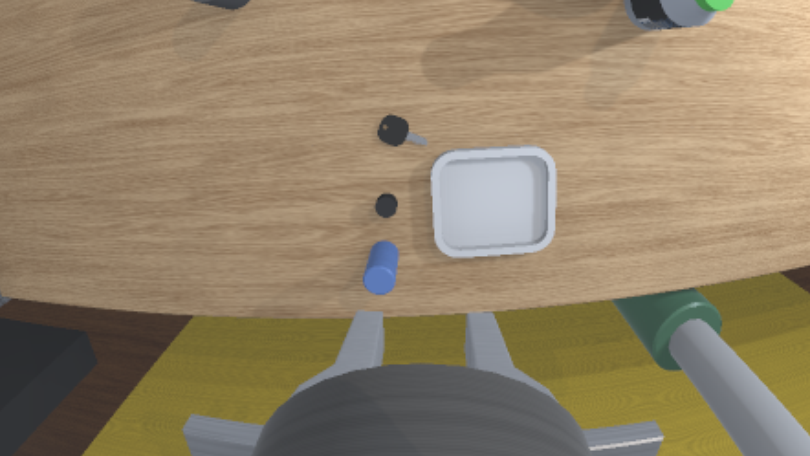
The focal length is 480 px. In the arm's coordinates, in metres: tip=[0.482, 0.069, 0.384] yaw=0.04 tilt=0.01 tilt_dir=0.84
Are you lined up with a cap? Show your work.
Cap: pixel (385, 206)
Where the gripper would land: (425, 148)
Offset right in the image ≈ -0.034 m
Offset up in the image ≈ -0.050 m
Image right, in the arm's axes = (cos(yaw), sin(yaw)) = (cos(0.04), sin(0.04)) = (0.999, 0.040)
Image up, in the arm's axes = (-sin(yaw), cos(yaw)) = (-0.040, 0.999)
Move = offset right * image right + offset up * image up = -0.034 * (0.999, 0.040) + (-0.050) * (-0.040, 0.999) = (-0.032, -0.051) m
Target = tip + move = (0.482, 0.069) + (-0.032, -0.051) = (0.450, 0.018) m
Distance to move = sqrt((-0.032)^2 + (-0.051)^2) = 0.060 m
Lined up (within 0.02 m)? 0.060 >= 0.02, so no
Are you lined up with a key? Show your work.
Key: pixel (396, 132)
Where the gripper would land: (425, 148)
Offset right in the image ≈ -0.025 m
Offset up in the image ≈ 0.014 m
Image right, in the arm's axes = (cos(yaw), sin(yaw)) = (cos(0.04), sin(0.04)) = (0.999, 0.040)
Image up, in the arm's axes = (-sin(yaw), cos(yaw)) = (-0.040, 0.999)
Move = offset right * image right + offset up * image up = -0.025 * (0.999, 0.040) + 0.014 * (-0.040, 0.999) = (-0.026, 0.013) m
Target = tip + move = (0.482, 0.069) + (-0.026, 0.013) = (0.456, 0.082) m
Distance to move = sqrt((-0.026)^2 + 0.013^2) = 0.029 m
Lined up (within 0.02 m)? 0.029 >= 0.02, so no
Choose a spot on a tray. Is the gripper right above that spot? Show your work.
Tray: pixel (493, 200)
Where the gripper would land: (425, 148)
Offset right in the image ≈ 0.062 m
Offset up in the image ≈ -0.047 m
Image right, in the arm's axes = (cos(yaw), sin(yaw)) = (cos(0.04), sin(0.04)) = (0.999, 0.040)
Image up, in the arm's axes = (-sin(yaw), cos(yaw)) = (-0.040, 0.999)
Move = offset right * image right + offset up * image up = 0.062 * (0.999, 0.040) + (-0.047) * (-0.040, 0.999) = (0.064, -0.044) m
Target = tip + move = (0.482, 0.069) + (0.064, -0.044) = (0.546, 0.025) m
Distance to move = sqrt(0.064^2 + (-0.044)^2) = 0.078 m
Lined up (within 0.02 m)? 0.078 >= 0.02, so no
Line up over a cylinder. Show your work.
Cylinder: pixel (382, 268)
Where the gripper would land: (425, 148)
Offset right in the image ≈ -0.035 m
Offset up in the image ≈ -0.089 m
Image right, in the arm's axes = (cos(yaw), sin(yaw)) = (cos(0.04), sin(0.04)) = (0.999, 0.040)
Image up, in the arm's axes = (-sin(yaw), cos(yaw)) = (-0.040, 0.999)
Move = offset right * image right + offset up * image up = -0.035 * (0.999, 0.040) + (-0.089) * (-0.040, 0.999) = (-0.031, -0.090) m
Target = tip + move = (0.482, 0.069) + (-0.031, -0.090) = (0.451, -0.021) m
Distance to move = sqrt((-0.031)^2 + (-0.090)^2) = 0.095 m
Lined up before moving (within 0.02 m)? 0.095 >= 0.02, so no
